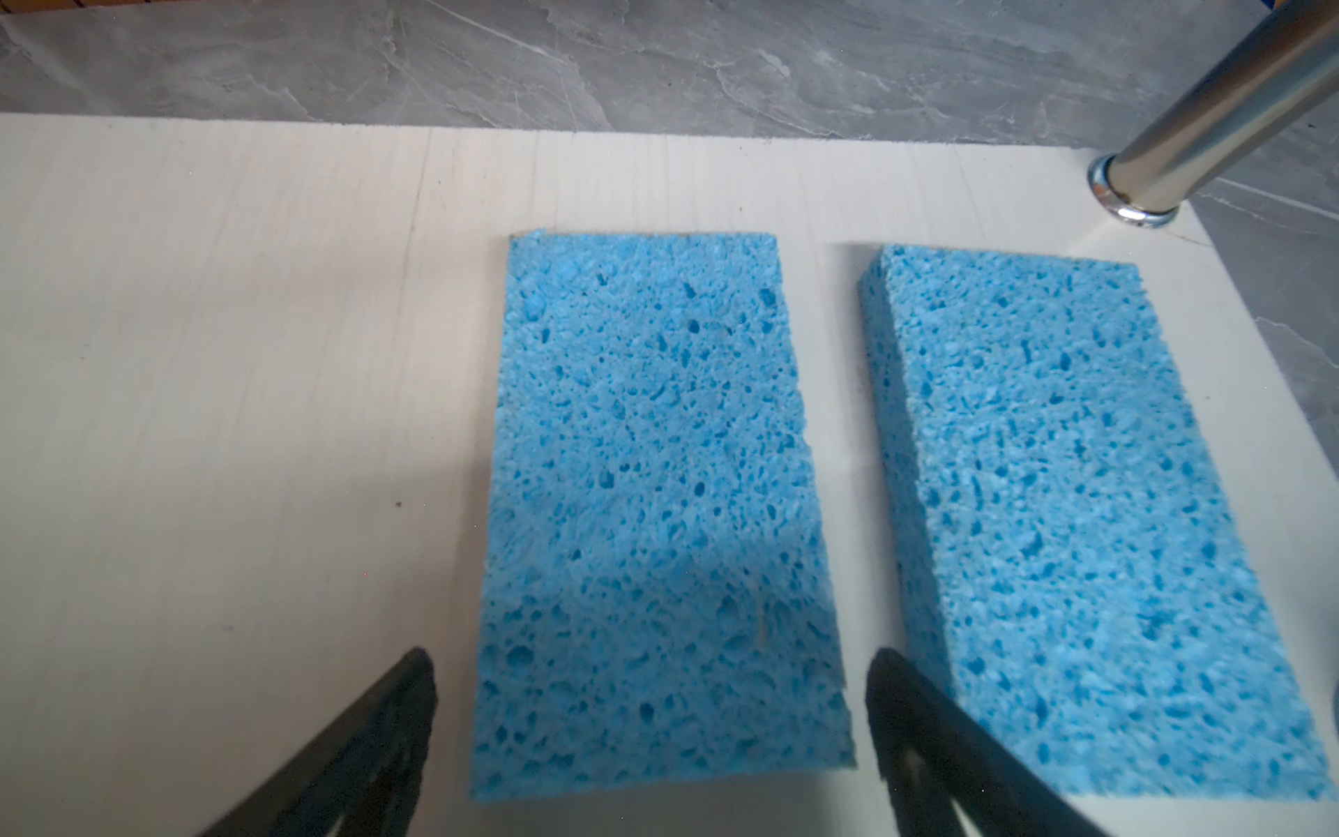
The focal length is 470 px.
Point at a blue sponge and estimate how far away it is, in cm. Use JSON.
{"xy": [662, 655], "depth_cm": 9.5}
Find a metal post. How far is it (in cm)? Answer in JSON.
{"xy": [1192, 144], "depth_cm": 14.5}
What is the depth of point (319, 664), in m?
0.102
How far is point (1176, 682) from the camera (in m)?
0.097
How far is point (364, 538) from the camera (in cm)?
11.2
